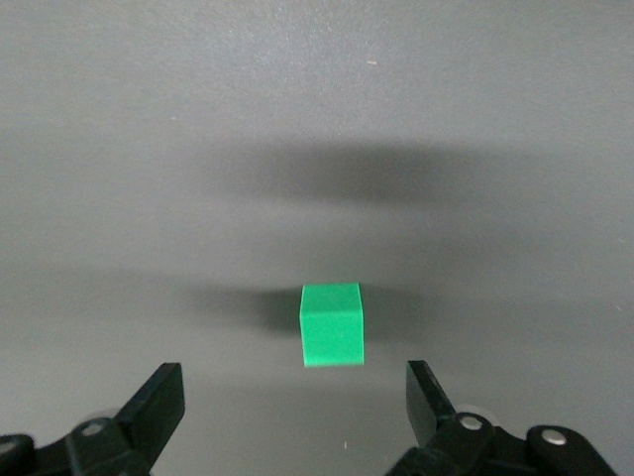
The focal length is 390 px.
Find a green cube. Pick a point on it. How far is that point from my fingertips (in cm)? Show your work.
Where the fingertips would meet: pixel (296, 387), depth: about 16.4 cm
Green cube: pixel (331, 311), depth: about 21.4 cm
Ahead = object depth - fingertip depth = 21.4 - 16.4 = 5.0 cm
Right of the fingertips: about 1.7 cm
Down from the fingertips: about -2.4 cm
Distance = sqrt(ahead^2 + right^2 + down^2) = sqrt(5.0^2 + 1.7^2 + (-2.4)^2) = 5.8 cm
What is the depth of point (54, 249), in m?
0.241
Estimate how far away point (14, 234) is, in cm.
23.8
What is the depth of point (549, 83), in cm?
19.9
